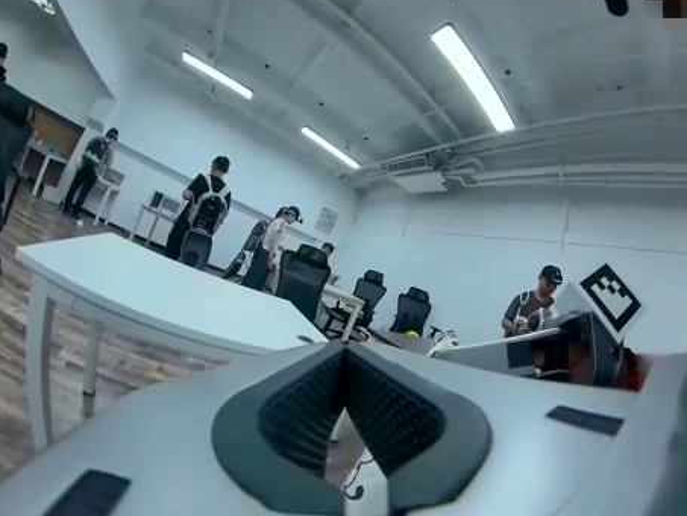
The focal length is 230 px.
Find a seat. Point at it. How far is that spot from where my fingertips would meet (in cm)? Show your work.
Where the fingertips would meet: pixel (357, 333), depth: about 11.0 cm
Seat: pixel (305, 272), depth: about 211.1 cm
Ahead = object depth - fingertip depth = 211.1 - 11.0 = 200.1 cm
Right of the fingertips: about -34.5 cm
Down from the fingertips: about 36.6 cm
Distance = sqrt(ahead^2 + right^2 + down^2) = sqrt(200.1^2 + (-34.5)^2 + 36.6^2) = 206.3 cm
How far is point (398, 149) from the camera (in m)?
4.18
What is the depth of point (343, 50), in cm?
232.4
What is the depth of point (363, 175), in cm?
502.3
